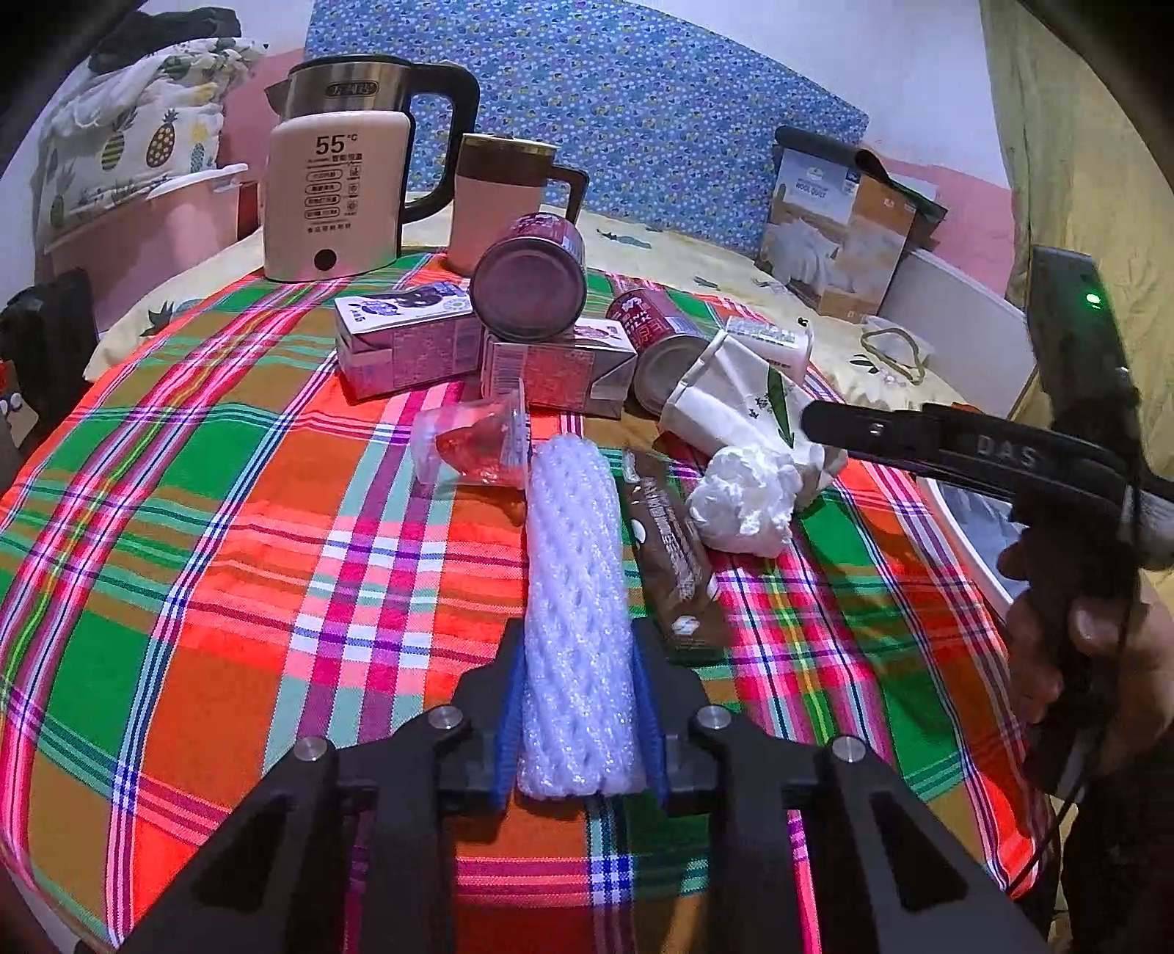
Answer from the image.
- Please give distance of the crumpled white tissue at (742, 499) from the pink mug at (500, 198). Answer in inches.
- 13.0in
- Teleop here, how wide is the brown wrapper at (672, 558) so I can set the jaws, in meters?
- 0.023m
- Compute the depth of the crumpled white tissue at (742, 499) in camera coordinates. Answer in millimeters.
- 158mm
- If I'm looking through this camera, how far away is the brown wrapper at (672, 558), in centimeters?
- 14.9cm
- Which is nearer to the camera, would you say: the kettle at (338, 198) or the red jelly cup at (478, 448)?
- The red jelly cup
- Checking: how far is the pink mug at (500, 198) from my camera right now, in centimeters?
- 31.0cm
